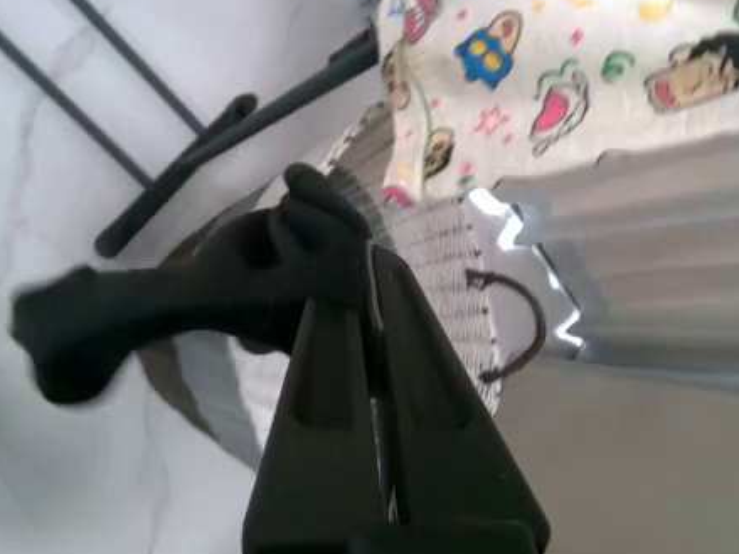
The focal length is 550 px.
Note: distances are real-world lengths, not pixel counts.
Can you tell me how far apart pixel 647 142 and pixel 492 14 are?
0.14 m

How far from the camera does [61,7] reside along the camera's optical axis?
0.80 meters

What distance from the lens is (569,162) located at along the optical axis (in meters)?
0.37

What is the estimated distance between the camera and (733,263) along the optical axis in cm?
136.4

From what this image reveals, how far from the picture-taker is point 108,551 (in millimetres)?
804

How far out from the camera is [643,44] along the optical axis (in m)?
0.32

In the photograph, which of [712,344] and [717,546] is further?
[712,344]

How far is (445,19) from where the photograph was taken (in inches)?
16.24

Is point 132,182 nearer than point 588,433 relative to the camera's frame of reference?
Yes

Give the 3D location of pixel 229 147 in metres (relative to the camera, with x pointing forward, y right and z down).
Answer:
(0.766, -0.201, -0.185)

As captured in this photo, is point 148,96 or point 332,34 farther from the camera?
point 332,34

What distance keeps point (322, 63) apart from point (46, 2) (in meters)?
0.53

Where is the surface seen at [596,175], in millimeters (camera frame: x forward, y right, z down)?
(1318, 519, -233)

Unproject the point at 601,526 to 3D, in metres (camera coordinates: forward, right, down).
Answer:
(1.118, 0.452, 0.489)

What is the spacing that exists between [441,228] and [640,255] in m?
0.93

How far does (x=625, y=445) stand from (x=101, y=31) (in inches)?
50.29

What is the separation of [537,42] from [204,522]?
88.1 cm

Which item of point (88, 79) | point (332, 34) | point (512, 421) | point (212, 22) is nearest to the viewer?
point (88, 79)

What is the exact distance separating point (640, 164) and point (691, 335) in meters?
0.56

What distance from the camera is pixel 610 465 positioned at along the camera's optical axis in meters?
1.19

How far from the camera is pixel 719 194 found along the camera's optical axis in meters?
1.21

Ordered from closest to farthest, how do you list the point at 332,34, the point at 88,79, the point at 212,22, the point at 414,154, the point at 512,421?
1. the point at 414,154
2. the point at 88,79
3. the point at 212,22
4. the point at 332,34
5. the point at 512,421

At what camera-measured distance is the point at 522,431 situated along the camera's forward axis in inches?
52.96
